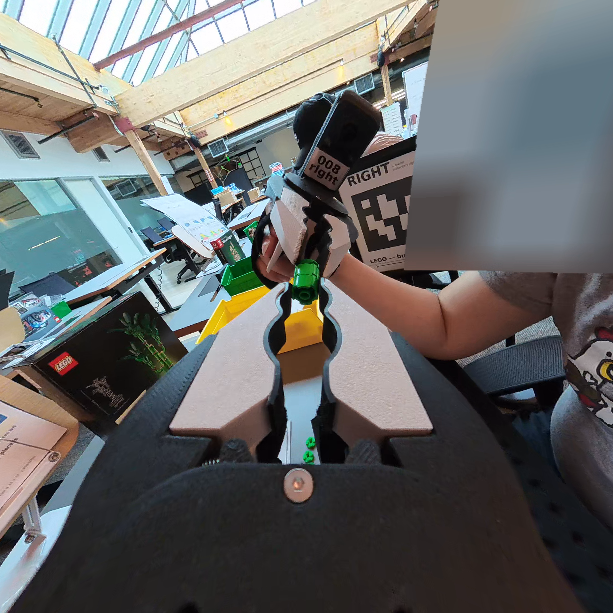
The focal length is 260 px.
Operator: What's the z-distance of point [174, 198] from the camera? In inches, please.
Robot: 58.5 inches
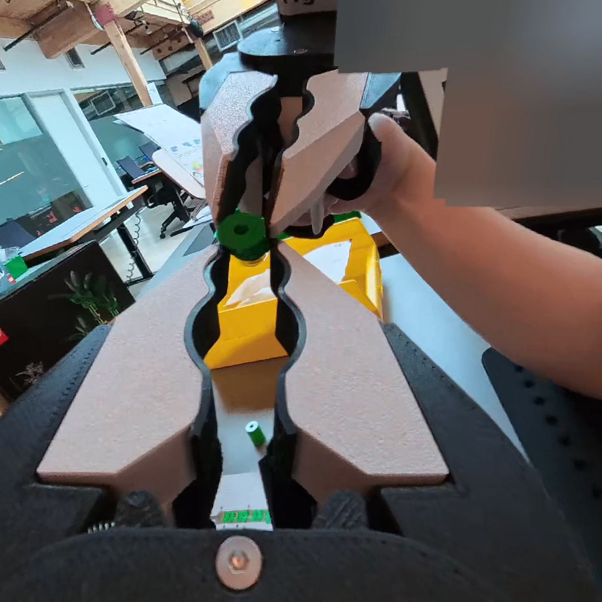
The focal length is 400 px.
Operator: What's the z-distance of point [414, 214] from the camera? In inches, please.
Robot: 11.5 inches
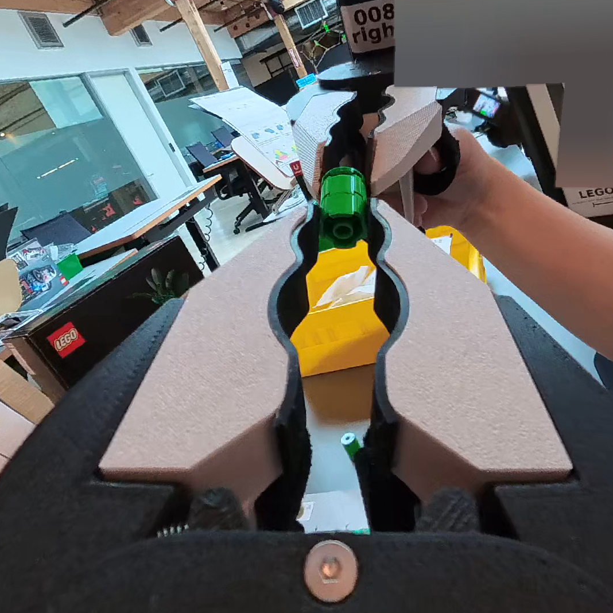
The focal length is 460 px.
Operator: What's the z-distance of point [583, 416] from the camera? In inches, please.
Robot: 2.7 inches
